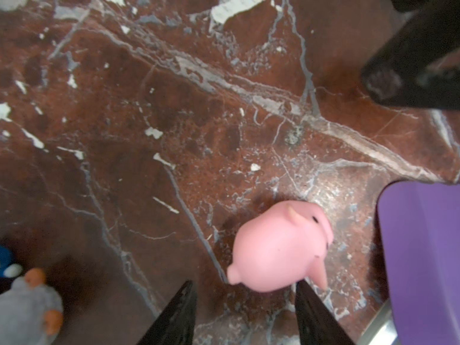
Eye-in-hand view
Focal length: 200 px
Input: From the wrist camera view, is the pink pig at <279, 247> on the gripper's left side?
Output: No.
